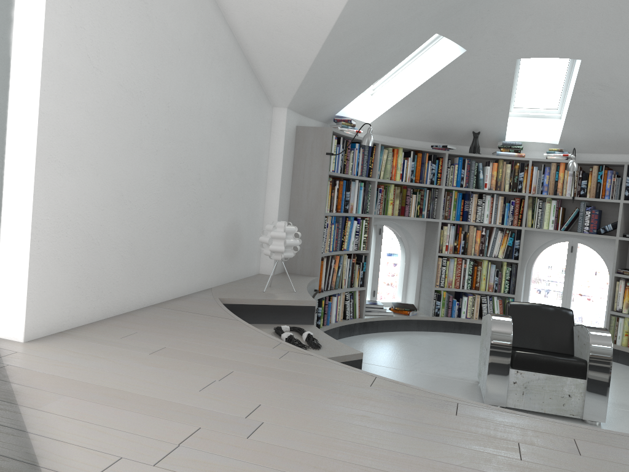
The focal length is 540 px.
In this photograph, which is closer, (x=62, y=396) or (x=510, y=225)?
(x=62, y=396)

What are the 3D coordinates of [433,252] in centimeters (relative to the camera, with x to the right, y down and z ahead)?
(136, 38, 622)

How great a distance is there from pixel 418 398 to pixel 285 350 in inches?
28.8

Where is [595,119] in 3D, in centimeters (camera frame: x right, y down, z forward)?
(292, -104, 566)

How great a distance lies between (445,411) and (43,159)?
1956 mm

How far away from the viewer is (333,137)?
504cm

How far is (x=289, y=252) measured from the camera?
13.2ft

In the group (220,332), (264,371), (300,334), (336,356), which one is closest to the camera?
(264,371)

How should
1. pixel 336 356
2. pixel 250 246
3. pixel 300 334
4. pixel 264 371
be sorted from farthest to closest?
pixel 250 246
pixel 300 334
pixel 336 356
pixel 264 371

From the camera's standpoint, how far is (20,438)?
5.00 ft

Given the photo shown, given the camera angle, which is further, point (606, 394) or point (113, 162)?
point (606, 394)

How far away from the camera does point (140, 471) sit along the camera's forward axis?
1409 mm

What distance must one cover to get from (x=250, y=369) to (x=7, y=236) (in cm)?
121

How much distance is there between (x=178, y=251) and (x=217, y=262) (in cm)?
58

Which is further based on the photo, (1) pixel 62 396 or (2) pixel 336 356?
(2) pixel 336 356

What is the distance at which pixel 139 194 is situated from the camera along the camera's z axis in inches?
120

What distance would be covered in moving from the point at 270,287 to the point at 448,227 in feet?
9.09

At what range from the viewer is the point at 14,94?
2349mm

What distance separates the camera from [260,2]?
141 inches

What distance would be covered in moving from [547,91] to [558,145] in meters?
13.3

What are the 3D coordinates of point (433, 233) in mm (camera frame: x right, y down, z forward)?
(1367, 156, 6261)

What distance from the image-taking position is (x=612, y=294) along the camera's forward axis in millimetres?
5632

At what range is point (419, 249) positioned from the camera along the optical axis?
647cm
